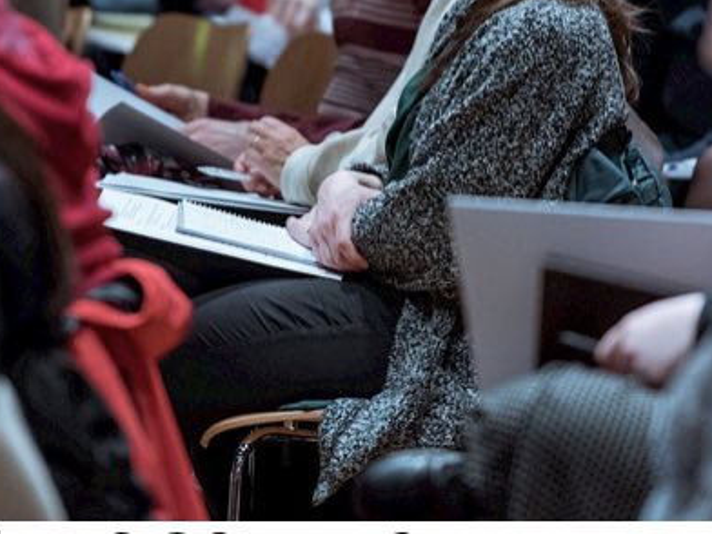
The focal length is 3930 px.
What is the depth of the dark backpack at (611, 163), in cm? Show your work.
Opposite edges: (564, 195), (671, 195)
Real span ≈ 13.8 cm
Apparent span = 671 - 564 = 107 px
Distance = focal length × real span / apparent span = 3930 × 13.8 / 107 = 506.9 cm
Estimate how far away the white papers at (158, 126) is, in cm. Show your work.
Opposite edges: (90, 92), (231, 168)
Real span ≈ 25.3 cm
Apparent span = √((231 - 90)² + (168 - 92)²) = 160 px
Distance = focal length × real span / apparent span = 3930 × 25.3 / 160 = 621.4 cm
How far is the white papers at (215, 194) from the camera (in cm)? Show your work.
Opposite edges: (103, 179), (305, 211)
Real span ≈ 30.5 cm
Apparent span = √((305 - 103)² + (211 - 179)²) = 205 px
Distance = focal length × real span / apparent span = 3930 × 30.5 / 205 = 584.7 cm
